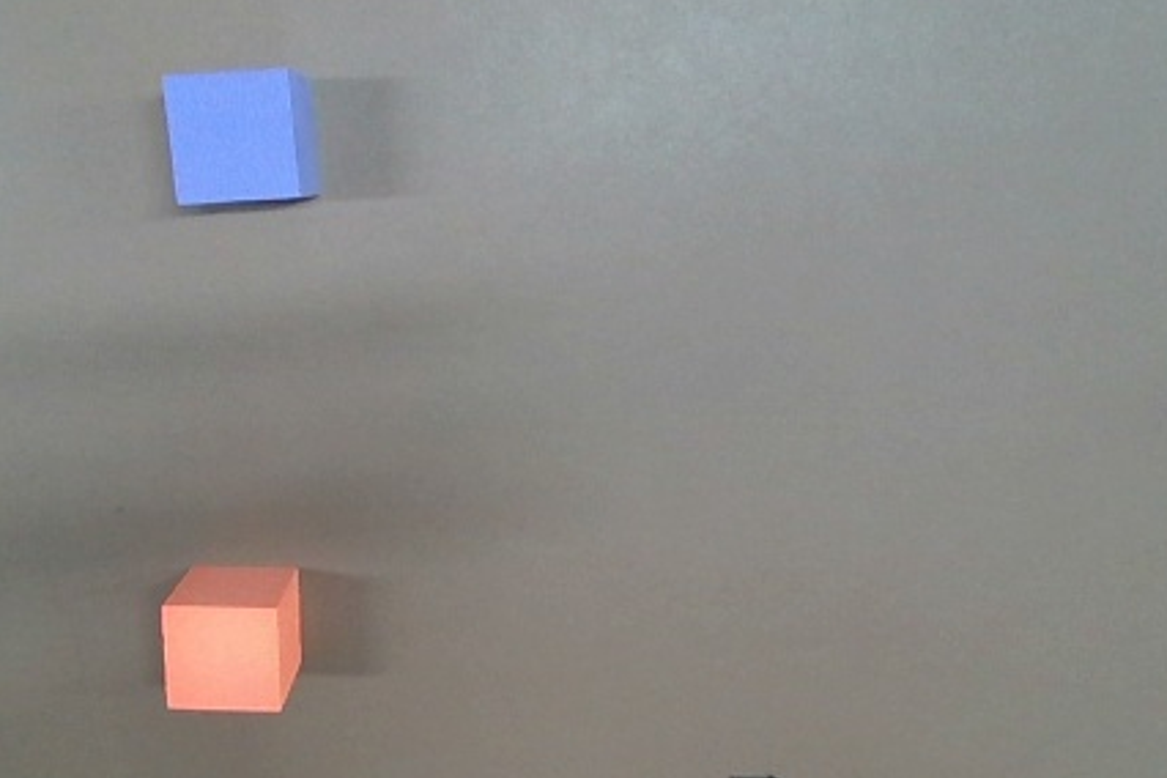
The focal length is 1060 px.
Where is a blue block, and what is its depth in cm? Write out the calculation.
Position in the image: (239, 121)
Edge pixels: (237, 73), (246, 201)
Apparent size = √((246 − 237)² + (201 − 73)²) = 128 px
Actual size ≈ 5.9 cm
Depth = focal length × actual size / apparent size = 1060 × 5.9 / 128 = 48.9 cm
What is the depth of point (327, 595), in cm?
61.6
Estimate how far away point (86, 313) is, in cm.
57.9
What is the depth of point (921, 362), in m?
0.575
